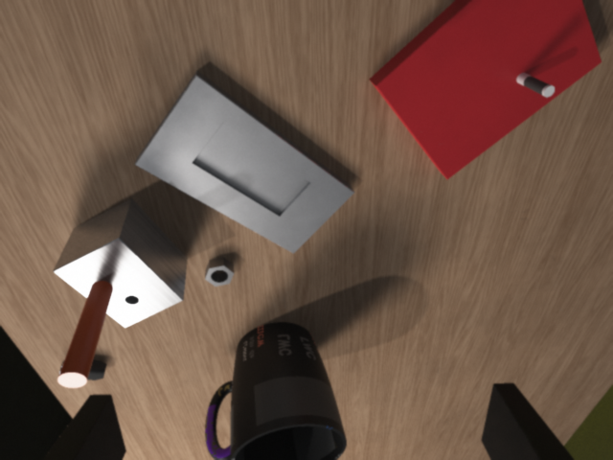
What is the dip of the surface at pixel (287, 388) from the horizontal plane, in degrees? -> 88°
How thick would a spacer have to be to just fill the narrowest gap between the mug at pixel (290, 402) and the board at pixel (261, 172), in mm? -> 85 mm
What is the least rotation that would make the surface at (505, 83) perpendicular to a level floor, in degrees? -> 90°
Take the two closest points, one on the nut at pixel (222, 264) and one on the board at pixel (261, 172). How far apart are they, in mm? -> 37 mm
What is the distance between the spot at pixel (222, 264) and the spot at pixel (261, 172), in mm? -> 81 mm
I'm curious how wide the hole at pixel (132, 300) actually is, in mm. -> 9 mm
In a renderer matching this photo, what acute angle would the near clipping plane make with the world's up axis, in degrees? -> 52°
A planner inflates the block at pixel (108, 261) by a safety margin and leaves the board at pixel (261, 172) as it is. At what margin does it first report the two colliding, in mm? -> 28 mm
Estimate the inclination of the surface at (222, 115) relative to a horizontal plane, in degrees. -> 0°
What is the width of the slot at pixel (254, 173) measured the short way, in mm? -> 33 mm
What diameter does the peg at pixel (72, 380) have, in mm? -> 13 mm
